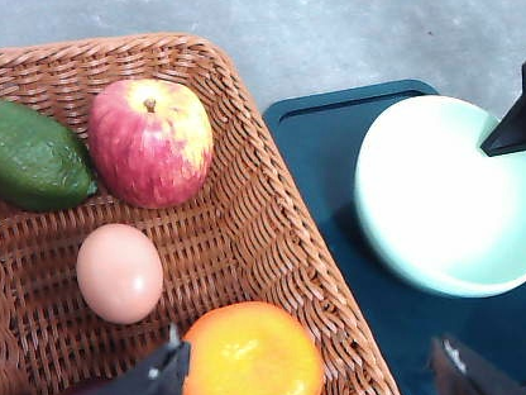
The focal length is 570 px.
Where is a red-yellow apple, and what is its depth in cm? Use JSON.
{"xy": [149, 125], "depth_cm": 31.6}
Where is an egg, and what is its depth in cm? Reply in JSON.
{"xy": [118, 271], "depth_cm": 30.1}
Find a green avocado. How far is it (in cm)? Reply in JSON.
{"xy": [9, 148], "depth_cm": 31.0}
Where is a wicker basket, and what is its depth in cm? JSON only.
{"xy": [5, 332], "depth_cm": 30.5}
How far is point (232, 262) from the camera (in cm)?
36.5
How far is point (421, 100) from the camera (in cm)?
40.8
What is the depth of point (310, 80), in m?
0.48
